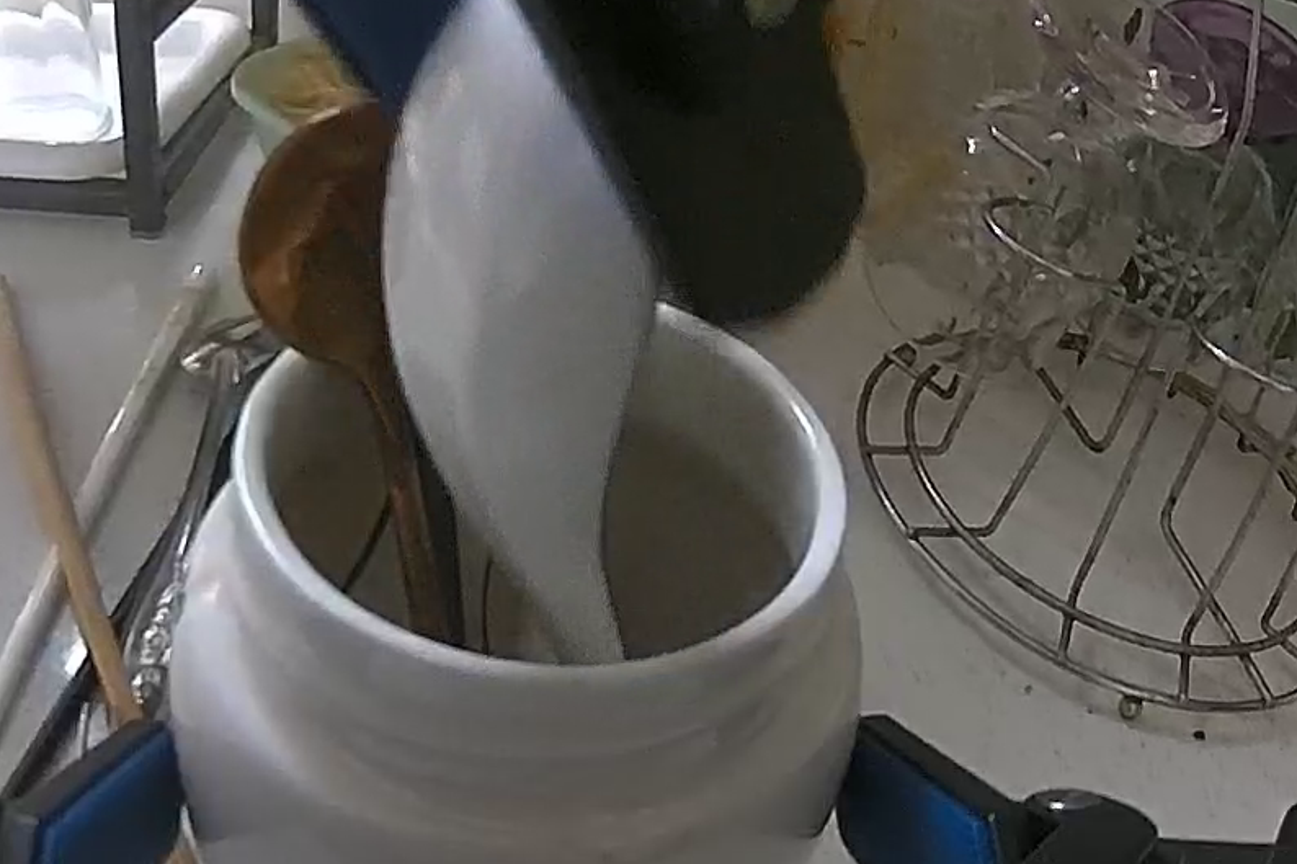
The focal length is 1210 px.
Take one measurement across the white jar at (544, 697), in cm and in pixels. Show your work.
True span ~ 6.8 cm
Edge pixels: (174, 730), (859, 670)
Span in pixels = sqrt((859 - 174)**2 + (730 - 670)**2) = 688 px
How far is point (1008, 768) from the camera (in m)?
0.249
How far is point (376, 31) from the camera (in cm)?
11.4
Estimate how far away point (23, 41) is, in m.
0.419
